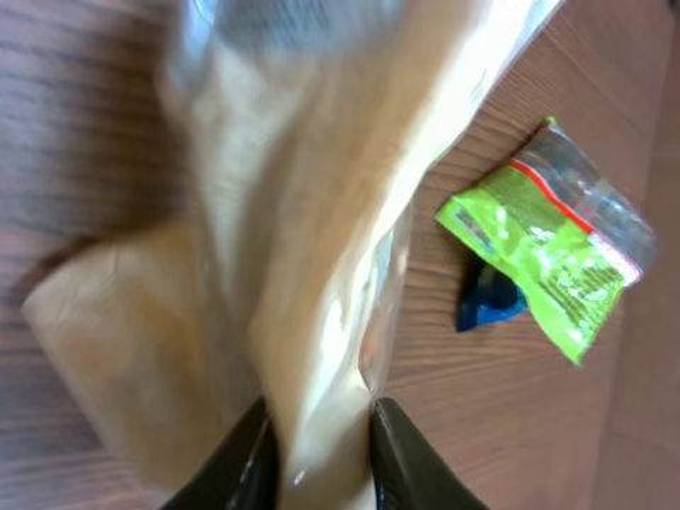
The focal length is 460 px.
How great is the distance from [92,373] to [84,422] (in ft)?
0.076

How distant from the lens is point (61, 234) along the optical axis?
16.5 centimetres

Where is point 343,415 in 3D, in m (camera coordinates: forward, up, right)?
(0.084, -0.029, 0.001)

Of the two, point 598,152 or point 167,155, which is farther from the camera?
point 598,152

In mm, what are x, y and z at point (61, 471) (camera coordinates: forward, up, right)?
(175, -84, -109)

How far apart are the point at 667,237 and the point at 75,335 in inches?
28.63

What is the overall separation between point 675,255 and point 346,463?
71.7 cm

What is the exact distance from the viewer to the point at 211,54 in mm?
180

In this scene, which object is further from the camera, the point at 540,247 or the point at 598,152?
the point at 598,152

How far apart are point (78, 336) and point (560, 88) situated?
44.8 centimetres

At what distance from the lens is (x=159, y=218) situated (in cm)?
18.9

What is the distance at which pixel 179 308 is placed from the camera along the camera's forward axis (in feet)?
0.606

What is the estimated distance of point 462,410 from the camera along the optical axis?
0.384 m

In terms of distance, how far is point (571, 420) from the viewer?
1.882ft

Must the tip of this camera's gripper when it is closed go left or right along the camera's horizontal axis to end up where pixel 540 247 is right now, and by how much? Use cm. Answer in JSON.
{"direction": "right", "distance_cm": 14.7}

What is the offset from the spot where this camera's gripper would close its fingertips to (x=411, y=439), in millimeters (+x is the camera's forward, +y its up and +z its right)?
(-21, 5, 15)

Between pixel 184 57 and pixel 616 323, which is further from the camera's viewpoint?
pixel 616 323

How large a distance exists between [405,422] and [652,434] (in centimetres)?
75.8

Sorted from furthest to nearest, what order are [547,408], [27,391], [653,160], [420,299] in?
[653,160], [547,408], [420,299], [27,391]

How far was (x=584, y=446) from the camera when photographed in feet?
2.040

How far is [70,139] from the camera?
16.2 cm

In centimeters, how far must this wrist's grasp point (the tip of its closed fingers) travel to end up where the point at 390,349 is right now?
21.4

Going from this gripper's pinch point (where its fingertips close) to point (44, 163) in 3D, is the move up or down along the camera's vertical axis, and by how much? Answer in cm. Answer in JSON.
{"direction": "up", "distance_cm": 6.7}

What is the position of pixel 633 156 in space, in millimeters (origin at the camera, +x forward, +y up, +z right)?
(611, 129, 385)

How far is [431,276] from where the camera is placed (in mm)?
328

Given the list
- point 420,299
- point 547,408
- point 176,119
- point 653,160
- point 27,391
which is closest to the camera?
point 27,391

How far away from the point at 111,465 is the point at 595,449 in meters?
0.683
